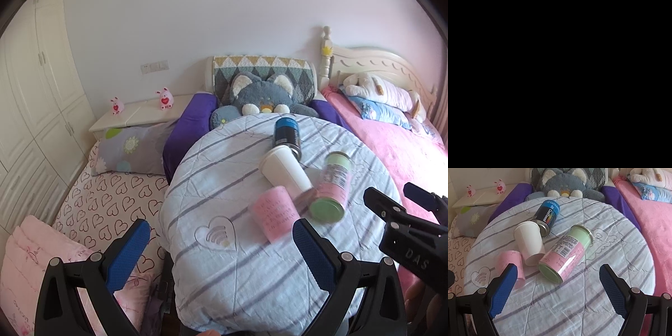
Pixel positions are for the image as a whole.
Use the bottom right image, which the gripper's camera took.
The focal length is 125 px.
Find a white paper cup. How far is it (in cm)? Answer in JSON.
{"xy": [530, 243], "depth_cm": 27.3}
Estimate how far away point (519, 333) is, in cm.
17.2
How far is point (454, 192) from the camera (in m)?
1.42
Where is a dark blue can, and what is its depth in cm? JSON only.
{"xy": [547, 217], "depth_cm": 34.0}
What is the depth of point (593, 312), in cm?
20.0
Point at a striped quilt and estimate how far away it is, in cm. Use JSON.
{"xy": [560, 306], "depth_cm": 21.5}
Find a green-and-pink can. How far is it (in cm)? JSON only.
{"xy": [565, 254], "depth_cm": 23.7}
